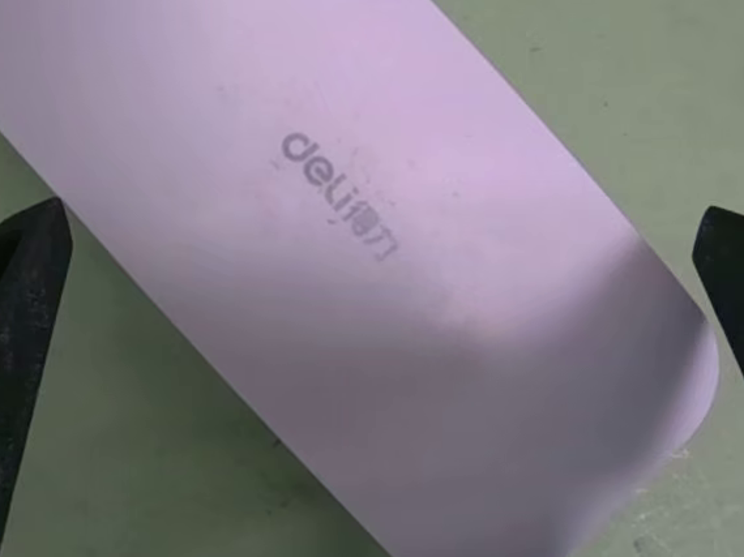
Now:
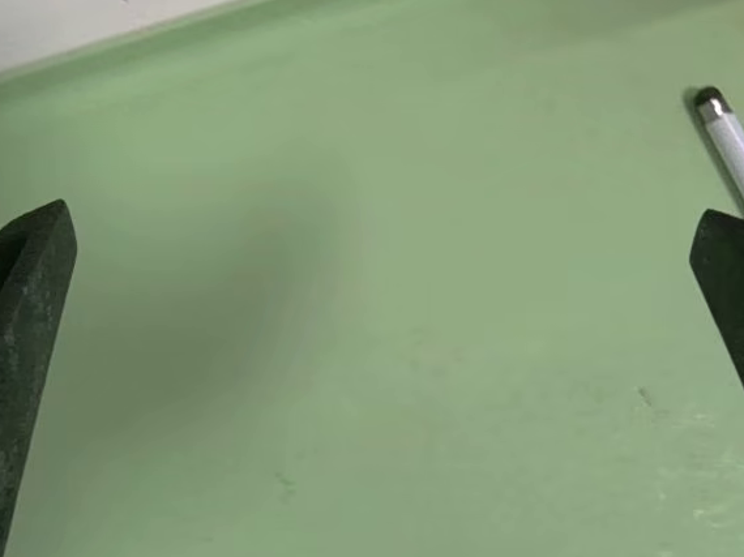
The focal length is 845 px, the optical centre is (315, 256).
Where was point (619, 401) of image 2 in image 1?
[600, 554]
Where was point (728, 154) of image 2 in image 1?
out of view
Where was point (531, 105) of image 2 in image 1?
[508, 45]
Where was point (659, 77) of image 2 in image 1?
[727, 15]
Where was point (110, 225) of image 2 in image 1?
out of view
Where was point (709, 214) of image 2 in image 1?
on the gripper
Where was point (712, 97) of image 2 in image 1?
out of view
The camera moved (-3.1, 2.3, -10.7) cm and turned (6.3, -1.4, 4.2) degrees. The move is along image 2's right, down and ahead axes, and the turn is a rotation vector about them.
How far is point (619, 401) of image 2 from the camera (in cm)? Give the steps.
In image 1: (600, 554)
Lens distortion: small
Without the rotation = (600, 554) rotated by (-6.3, 1.4, -4.2) degrees = (663, 642)
Disparity in y = 642 - 401 = 241 px
Pixels from centre = 642 - 256 = 386 px
Depth = (focal length · move down - pixels from centre · move ahead) / disparity = (845 · 2.3 - 386 · (-10.7)) / 241 = (1943.5 - (-4130.2)) / 241 = 6073.7 / 241 = 25.2 cm
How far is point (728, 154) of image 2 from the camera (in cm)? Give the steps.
In image 1: out of view, so can't triangulate
Depth ≈ 25.9 cm
